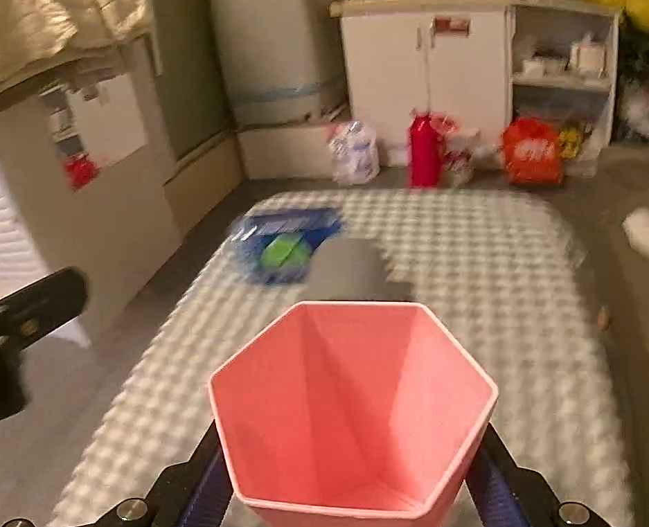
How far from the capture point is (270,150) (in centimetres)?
200.5

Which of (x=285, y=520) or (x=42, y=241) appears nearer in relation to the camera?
(x=285, y=520)

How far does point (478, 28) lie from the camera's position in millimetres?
1500

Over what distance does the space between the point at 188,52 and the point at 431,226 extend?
5.428 ft

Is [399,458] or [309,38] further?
[309,38]

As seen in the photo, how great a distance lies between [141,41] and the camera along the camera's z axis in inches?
53.07

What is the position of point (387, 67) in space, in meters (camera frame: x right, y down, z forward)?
(0.259, -0.866, 1.721)

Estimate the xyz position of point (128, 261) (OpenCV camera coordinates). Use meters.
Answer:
(-0.685, -0.022, 1.386)

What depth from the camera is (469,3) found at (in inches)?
57.12

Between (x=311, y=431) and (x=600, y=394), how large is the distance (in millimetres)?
245

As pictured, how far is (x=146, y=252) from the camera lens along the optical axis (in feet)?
4.838

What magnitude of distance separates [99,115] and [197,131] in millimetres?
630

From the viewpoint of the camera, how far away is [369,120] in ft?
6.196

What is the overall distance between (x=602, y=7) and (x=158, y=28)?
1.828 m

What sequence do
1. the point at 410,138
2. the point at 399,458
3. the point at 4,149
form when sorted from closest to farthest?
the point at 399,458, the point at 4,149, the point at 410,138

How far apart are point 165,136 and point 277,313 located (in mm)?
1446

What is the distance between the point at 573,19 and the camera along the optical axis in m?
1.489

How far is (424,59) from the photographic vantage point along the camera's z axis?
165.3 cm

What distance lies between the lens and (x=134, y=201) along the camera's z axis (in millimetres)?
1399

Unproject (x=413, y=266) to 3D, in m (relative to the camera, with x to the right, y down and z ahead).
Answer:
(0.089, 0.002, 0.423)

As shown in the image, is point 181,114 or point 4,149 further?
point 181,114

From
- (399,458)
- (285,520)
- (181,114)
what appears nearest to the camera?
(285,520)

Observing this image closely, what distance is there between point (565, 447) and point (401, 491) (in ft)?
0.510
